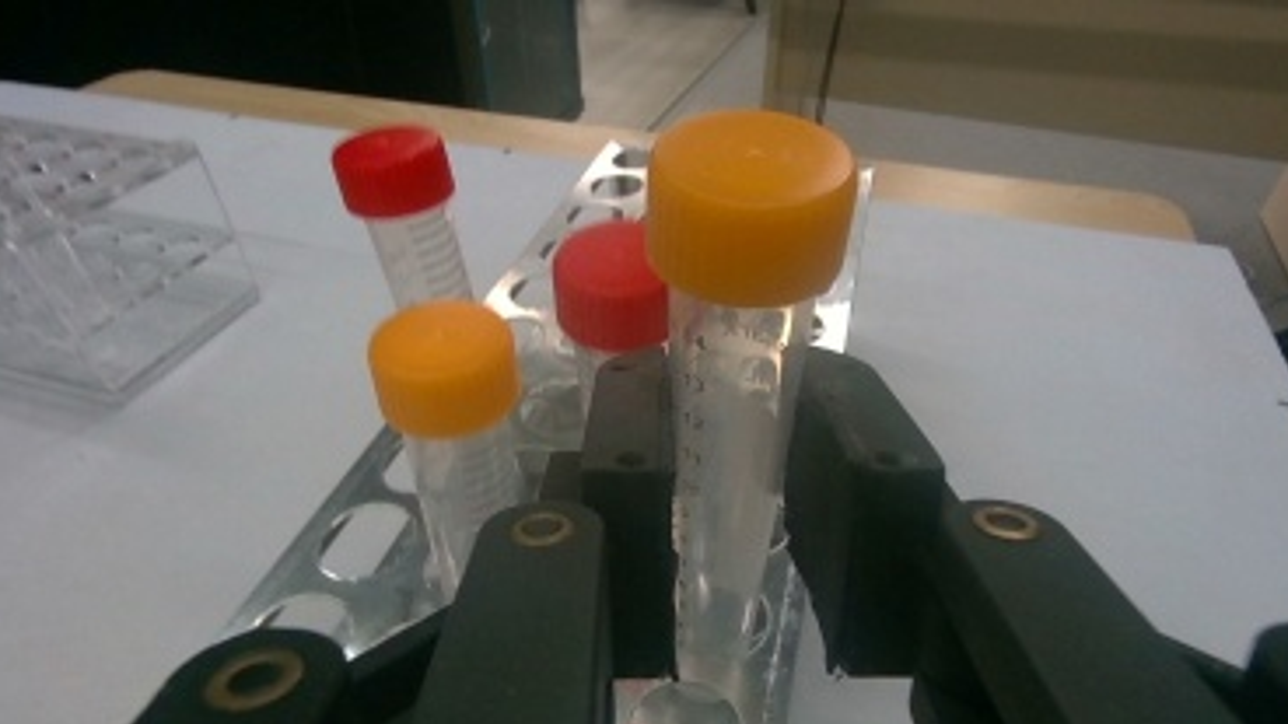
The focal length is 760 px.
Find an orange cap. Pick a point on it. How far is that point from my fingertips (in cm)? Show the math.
Where the fingertips would meet: at (734, 464), depth ≈ 11.2 cm
Orange cap: at (750, 201), depth ≈ 6.5 cm
Forward = object depth - fingertip depth = 6.5 - 11.2 = -4.7 cm
Right of the fingertips ≈ -0.2 cm
Down from the fingertips ≈ -2.5 cm
Straight-line distance = sqrt(forward^2 + right^2 + down^2) = sqrt((-4.7)^2 + (-0.2)^2 + (-2.5)^2) = 5.3 cm
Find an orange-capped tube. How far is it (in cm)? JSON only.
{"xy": [442, 355], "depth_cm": 10.7}
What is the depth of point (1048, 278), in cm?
36.4
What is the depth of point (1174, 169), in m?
2.06
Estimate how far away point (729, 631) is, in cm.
11.3
